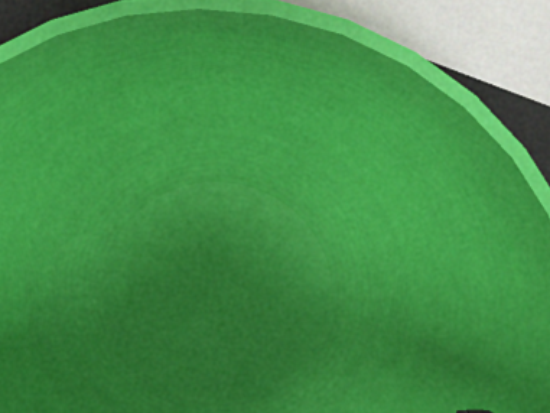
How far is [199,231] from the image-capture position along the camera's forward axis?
0.740 ft

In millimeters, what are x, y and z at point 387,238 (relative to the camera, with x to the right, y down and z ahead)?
(31, 9, 219)

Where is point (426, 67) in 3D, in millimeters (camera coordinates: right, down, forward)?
(29, -27, 154)

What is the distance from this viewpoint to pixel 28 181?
0.667ft

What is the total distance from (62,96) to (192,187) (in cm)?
5.0

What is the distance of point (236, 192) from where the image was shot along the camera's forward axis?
0.732ft

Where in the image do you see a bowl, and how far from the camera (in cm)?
(208,279), 22.9 cm

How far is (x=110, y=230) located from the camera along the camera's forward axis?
0.224 m

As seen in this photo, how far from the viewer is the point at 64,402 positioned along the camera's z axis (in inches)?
8.93

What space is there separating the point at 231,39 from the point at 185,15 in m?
0.021

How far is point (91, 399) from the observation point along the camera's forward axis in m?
0.231

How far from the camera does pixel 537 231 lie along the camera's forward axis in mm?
171

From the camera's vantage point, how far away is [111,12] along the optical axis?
15.0 centimetres
